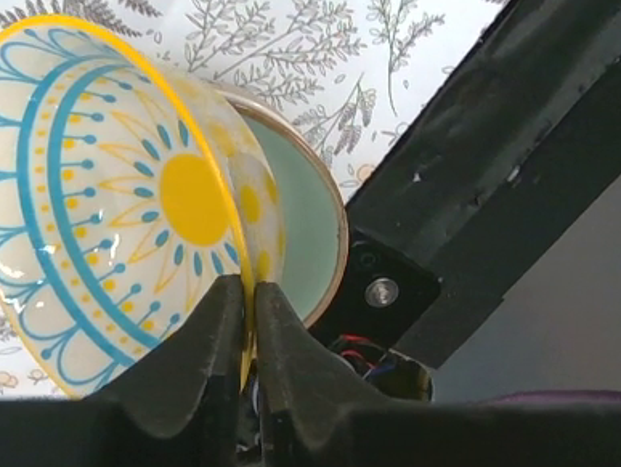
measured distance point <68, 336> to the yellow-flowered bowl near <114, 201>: 4.4 centimeters
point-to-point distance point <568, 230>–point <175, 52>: 24.7 centimeters
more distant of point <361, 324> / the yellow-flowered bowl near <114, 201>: point <361, 324>
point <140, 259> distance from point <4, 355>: 21.0 centimeters
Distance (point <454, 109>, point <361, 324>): 13.9 centimeters
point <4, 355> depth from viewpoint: 35.2 centimeters
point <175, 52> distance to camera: 28.3 centimeters
